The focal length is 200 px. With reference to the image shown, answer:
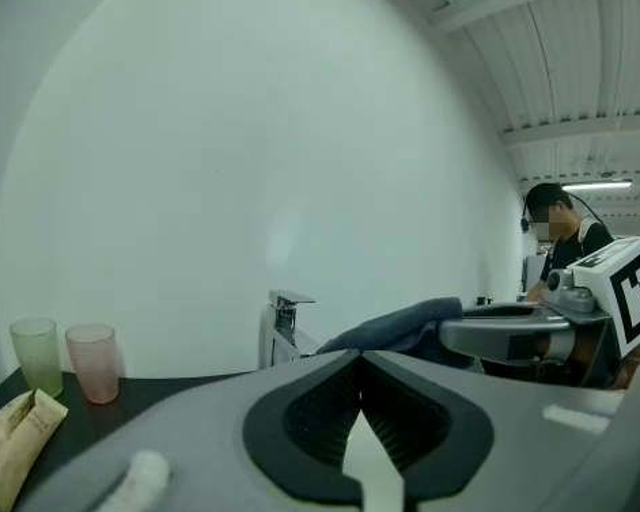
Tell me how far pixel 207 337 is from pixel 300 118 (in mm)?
491

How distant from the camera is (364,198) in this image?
53.2 cm

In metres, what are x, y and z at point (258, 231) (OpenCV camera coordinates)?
(-0.118, -0.047, 0.394)

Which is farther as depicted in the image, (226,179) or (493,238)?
(493,238)

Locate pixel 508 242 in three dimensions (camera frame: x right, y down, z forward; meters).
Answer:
(2.101, -0.151, 1.712)

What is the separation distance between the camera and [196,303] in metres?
0.335

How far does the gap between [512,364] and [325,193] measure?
45.3 cm

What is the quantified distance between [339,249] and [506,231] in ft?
7.194

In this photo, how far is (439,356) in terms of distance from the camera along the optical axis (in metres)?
0.135

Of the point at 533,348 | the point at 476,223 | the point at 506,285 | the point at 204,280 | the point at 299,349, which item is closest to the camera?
the point at 533,348

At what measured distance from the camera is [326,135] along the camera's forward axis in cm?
46.2

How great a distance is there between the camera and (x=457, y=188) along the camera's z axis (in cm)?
86.6

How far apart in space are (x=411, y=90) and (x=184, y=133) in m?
0.842

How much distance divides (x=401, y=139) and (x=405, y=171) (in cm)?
12.1

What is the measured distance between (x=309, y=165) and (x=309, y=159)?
0.042 feet

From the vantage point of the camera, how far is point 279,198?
16.23 inches

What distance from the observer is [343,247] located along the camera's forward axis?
1.638ft

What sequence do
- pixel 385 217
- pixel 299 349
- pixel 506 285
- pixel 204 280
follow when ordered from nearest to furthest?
pixel 299 349
pixel 204 280
pixel 385 217
pixel 506 285

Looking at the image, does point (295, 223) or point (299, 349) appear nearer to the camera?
point (299, 349)

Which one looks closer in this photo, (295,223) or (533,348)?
(533,348)

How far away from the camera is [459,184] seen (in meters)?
0.885

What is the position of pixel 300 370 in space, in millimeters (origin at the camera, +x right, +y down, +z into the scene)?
(-10, 52, 88)

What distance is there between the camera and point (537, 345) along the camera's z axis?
3.32 inches
